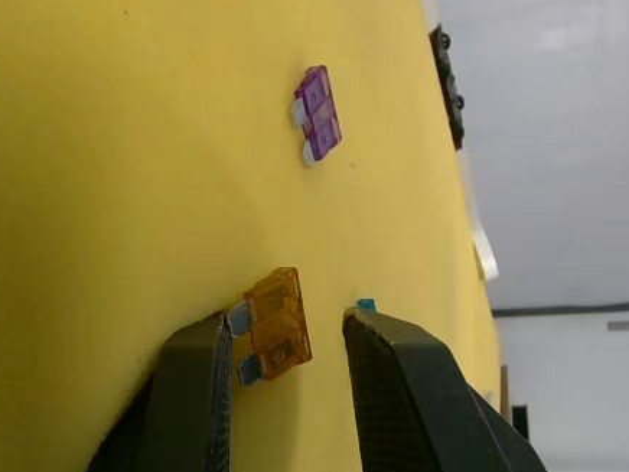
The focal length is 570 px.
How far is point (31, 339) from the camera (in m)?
0.06
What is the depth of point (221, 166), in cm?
9.7
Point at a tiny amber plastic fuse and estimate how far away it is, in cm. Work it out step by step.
Pixel: (270, 313)
Endpoints: (260, 281), (277, 375)
Apparent size = √((277 - 260)² + (375 - 281)²) = 96 px
Physical size ≈ 1.6 cm
Depth = focal length × physical size / apparent size = 570 × 1.6 / 96 = 9.5 cm
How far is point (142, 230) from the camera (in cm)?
7.6
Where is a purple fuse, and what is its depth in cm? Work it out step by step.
Pixel: (312, 108)
Endpoints: (305, 75), (323, 156)
Apparent size = √((323 - 305)² + (156 - 75)²) = 83 px
Physical size ≈ 1.8 cm
Depth = focal length × physical size / apparent size = 570 × 1.8 / 83 = 12.4 cm
